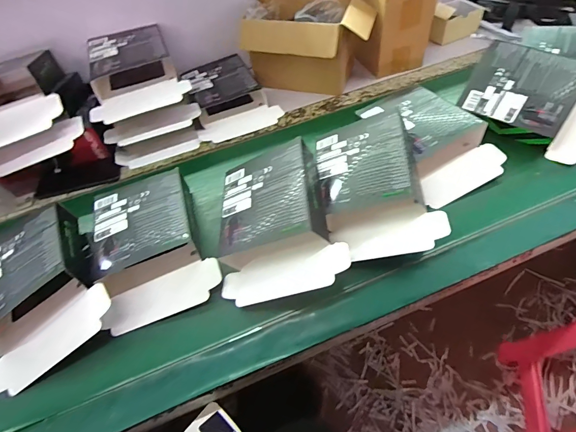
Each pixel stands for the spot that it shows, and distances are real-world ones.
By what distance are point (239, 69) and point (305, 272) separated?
58.0 cm

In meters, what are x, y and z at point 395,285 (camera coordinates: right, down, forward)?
(0.164, 0.106, 0.514)

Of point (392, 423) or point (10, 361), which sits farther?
point (392, 423)

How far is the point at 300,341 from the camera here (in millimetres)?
470

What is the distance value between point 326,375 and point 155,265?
0.829 metres

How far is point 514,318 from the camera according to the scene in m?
1.181

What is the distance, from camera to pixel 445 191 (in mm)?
619

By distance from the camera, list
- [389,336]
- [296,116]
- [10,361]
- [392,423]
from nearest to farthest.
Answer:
[10,361]
[296,116]
[392,423]
[389,336]

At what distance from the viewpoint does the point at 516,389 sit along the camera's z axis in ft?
3.497

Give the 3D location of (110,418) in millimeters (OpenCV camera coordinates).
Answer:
(-230, 262, 440)

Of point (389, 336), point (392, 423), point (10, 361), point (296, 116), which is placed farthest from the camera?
point (389, 336)

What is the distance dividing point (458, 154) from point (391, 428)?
88.4 centimetres

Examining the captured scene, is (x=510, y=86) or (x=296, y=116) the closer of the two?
(x=510, y=86)

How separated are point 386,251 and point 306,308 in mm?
146

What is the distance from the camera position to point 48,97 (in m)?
0.630

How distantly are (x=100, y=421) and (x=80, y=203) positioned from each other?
1.348 feet

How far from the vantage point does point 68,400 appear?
46.3 cm

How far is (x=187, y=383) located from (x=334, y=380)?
2.694 feet

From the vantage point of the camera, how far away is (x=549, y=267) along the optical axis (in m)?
1.257

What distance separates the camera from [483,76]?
0.673m

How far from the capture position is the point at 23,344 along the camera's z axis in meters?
0.496

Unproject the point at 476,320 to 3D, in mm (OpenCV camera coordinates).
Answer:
(659, 366, 1169)

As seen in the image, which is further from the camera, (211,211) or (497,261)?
(211,211)
